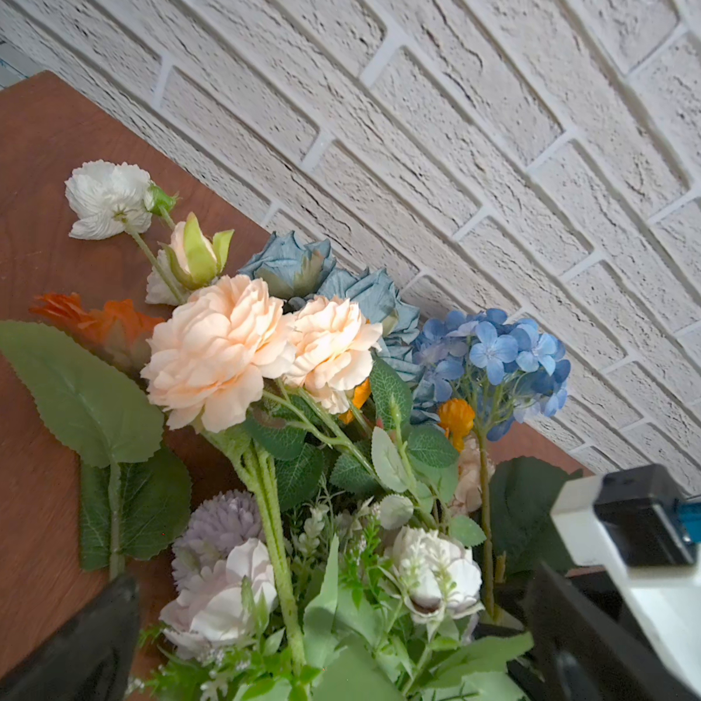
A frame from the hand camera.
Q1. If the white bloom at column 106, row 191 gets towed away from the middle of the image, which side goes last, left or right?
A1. right

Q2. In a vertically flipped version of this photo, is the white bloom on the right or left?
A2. left

